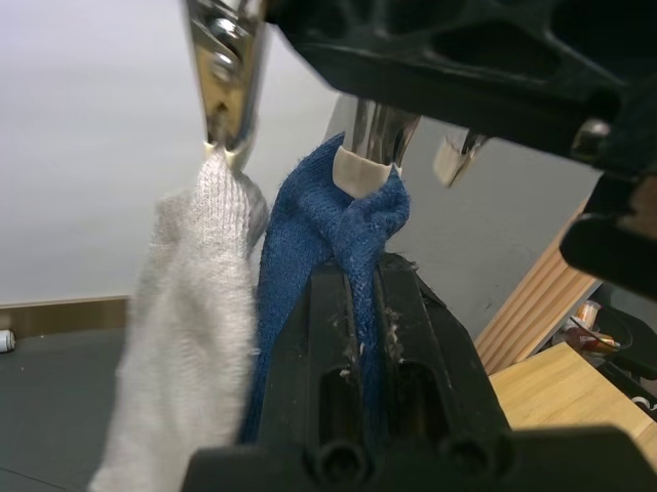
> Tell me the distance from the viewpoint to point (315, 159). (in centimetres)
Roughly 11.4 centimetres.
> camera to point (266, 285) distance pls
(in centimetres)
Somewhere near 10.3 centimetres.
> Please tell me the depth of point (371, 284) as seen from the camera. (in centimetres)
Point (371, 284) sits about 8.4 centimetres away.
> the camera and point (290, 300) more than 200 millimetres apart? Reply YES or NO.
NO.
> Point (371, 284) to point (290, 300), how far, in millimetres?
About 24 millimetres.
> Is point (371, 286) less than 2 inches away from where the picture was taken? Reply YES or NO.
NO.
